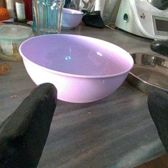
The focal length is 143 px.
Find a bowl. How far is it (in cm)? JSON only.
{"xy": [74, 67], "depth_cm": 24.3}
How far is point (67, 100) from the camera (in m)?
0.165
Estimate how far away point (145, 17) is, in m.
0.557
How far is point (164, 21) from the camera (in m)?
0.589
